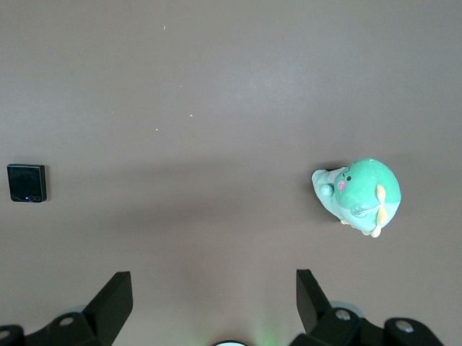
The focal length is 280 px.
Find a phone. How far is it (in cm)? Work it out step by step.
Position in the image: (27, 184)
Endpoints: (26, 164), (26, 202)
Apparent size = 202 - 164 = 38 px
Real size: about 8.5 cm
Distance = focal length * real size / apparent size = 280 * 8.5 / 38 = 62.6 cm
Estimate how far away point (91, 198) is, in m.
0.628
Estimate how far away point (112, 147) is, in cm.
60.4
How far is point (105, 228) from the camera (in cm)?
64.1
